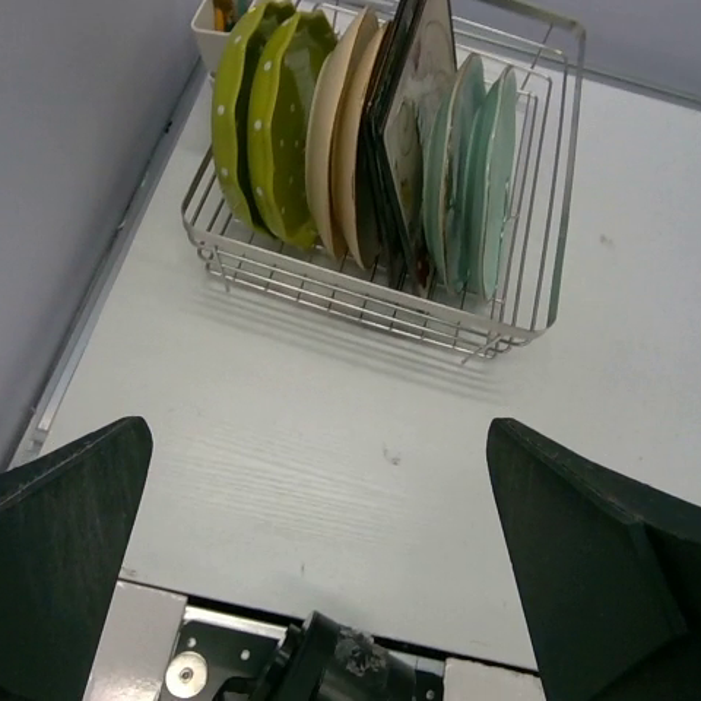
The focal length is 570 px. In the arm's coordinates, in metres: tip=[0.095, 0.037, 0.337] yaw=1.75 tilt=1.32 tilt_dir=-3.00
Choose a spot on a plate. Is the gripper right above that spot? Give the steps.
Plate: pixel (295, 51)
Spot straight below the gripper: (275, 556)
Error right in the image ~ -0.008 m, ignoring height (the point only appears right of the landing spot because of the viewpoint)
Error up in the image ~ 0.325 m
Image right, in the arm's axes = (cos(yaw), sin(yaw)) = (cos(1.75), sin(1.75)) = (-0.178, 0.984)
Image up, in the arm's axes = (-sin(yaw), cos(yaw)) = (-0.984, -0.178)
Move = error right * image right + error up * image up = -0.008 * (-0.178, 0.984) + 0.325 * (-0.984, -0.178) = (-0.318, -0.066) m
Target = tip + move = (0.095, 0.037) + (-0.318, -0.066) = (-0.223, -0.029) m
Length of the move = sqrt((-0.318)**2 + (-0.066)**2) = 0.325 m
Lined up (within 0.02 m)? 0.325 >= 0.02, so no
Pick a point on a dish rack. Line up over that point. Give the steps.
Dish rack: pixel (263, 263)
Spot straight below the gripper: (275, 556)
Error right in the image ~ -0.023 m
Error up in the image ~ 0.235 m
Image right, in the arm's axes = (cos(yaw), sin(yaw)) = (cos(1.75), sin(1.75)) = (-0.178, 0.984)
Image up, in the arm's axes = (-sin(yaw), cos(yaw)) = (-0.984, -0.178)
Move = error right * image right + error up * image up = -0.023 * (-0.178, 0.984) + 0.235 * (-0.984, -0.178) = (-0.227, -0.064) m
Target = tip + move = (0.095, 0.037) + (-0.227, -0.064) = (-0.132, -0.027) m
Length of the move = sqrt((-0.227)**2 + (-0.064)**2) = 0.236 m
Lined up to begin with (within 0.02 m)? 0.236 >= 0.02, so no
